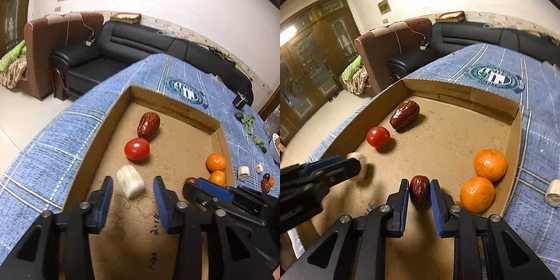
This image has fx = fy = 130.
I want to know how far the sofa at (134, 53) is from the camera. Measure in cm. Return JSON.
Answer:
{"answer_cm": 112.1}
Pixel (216, 196) and pixel (41, 108): which one is nearer to the camera? Return JSON.
Answer:
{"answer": "pixel (216, 196)"}
Give the depth of the blue cloth at (48, 151) relative to the camera. Measure in cm. Return JSON.
Answer:
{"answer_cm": 14.3}
90 centimeters: is pixel (194, 78) farther than that from the camera? Return JSON.
Answer:
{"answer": false}
Which one's nearer, pixel (184, 188) or pixel (201, 134)? Return JSON.
Answer:
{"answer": "pixel (184, 188)"}
camera to pixel (27, 170) distance pls
Measure in cm. Return JSON.
Answer:
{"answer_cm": 11.8}
Estimate how far from the lens pixel (118, 145) is. Measure in cm. Return JSON.
Answer:
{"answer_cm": 18.5}
Can you measure pixel (201, 134) to the sofa at (134, 53) (cm)? Return JSON.
Answer:
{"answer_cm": 122.0}
